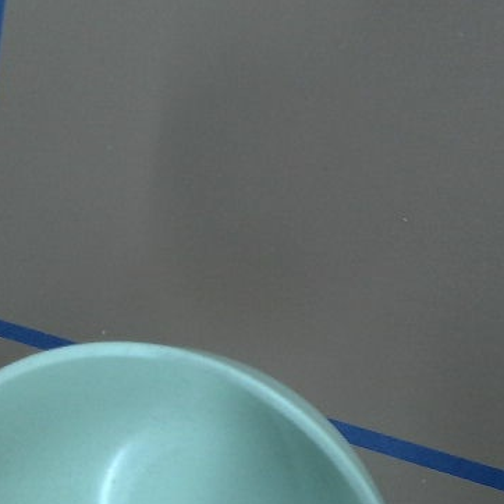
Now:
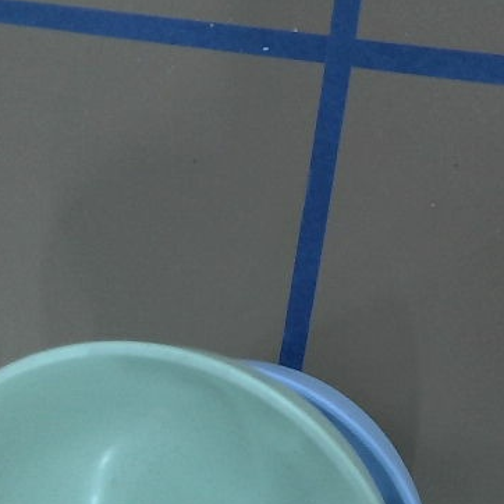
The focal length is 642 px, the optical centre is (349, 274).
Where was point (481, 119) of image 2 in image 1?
hidden
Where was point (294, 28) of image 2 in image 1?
out of view
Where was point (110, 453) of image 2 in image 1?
out of view
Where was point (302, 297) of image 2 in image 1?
out of view
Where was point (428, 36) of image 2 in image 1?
[3, 314]
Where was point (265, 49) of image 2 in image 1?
out of view
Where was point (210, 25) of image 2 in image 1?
out of view
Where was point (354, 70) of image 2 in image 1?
out of view
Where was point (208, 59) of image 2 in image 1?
out of view
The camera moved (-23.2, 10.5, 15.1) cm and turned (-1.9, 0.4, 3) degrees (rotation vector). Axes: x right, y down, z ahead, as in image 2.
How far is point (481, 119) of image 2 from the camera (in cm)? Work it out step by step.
In image 1: hidden, so can't triangulate
Depth by eye ~ 22.3 cm
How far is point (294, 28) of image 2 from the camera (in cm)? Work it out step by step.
In image 1: out of view, so can't triangulate
Depth by eye ~ 23.6 cm
